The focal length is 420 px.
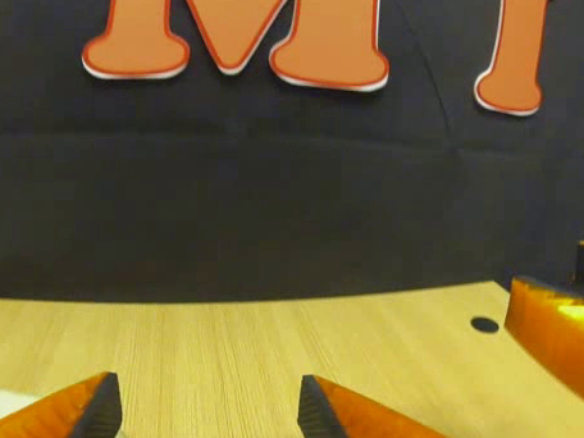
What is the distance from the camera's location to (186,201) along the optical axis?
1.540 ft

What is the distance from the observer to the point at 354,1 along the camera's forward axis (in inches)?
14.53

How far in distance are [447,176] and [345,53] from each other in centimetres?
24.7

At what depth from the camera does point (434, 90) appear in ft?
1.51

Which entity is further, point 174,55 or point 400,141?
point 400,141

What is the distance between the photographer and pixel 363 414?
0.12 m

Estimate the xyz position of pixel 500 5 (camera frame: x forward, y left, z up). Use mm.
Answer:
(409, -283, 301)

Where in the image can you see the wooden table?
(218,351)

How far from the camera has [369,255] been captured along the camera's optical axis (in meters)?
0.58

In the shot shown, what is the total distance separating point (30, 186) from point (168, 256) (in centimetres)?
20.2

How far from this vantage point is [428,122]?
0.48 m

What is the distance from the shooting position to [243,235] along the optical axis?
0.51 metres

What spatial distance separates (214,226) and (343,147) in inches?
7.47

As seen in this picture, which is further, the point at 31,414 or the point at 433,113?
the point at 433,113

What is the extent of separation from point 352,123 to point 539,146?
323 mm

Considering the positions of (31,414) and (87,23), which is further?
(87,23)

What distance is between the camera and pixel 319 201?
51.2 centimetres

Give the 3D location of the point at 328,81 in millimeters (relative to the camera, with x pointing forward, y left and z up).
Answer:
(414, -43, 165)
